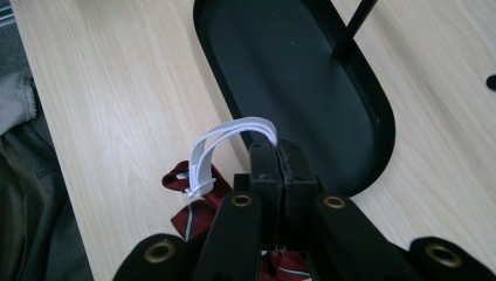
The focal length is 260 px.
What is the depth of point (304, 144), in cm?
28.1
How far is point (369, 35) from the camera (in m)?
0.312
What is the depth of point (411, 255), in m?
0.056
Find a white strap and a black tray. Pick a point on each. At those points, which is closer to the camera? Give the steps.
White strap: pixel (257, 124), depth ≈ 11.8 cm
Black tray: pixel (269, 40), depth ≈ 30.9 cm
Comparison: 11.8 < 30.9
Answer: white strap
